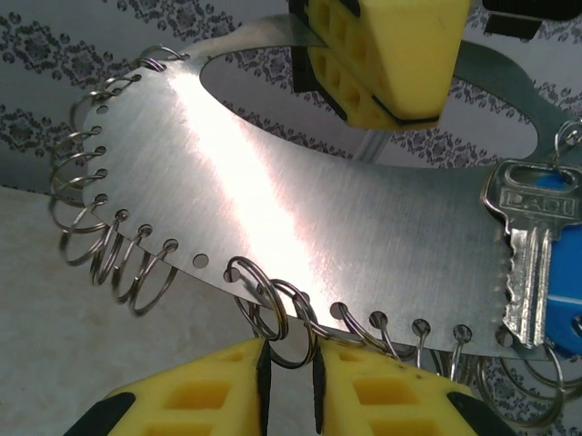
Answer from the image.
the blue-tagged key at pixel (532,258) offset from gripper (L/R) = right: 58 mm
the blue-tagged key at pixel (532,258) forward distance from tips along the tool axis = 5 mm
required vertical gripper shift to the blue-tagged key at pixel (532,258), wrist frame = up: 27 mm
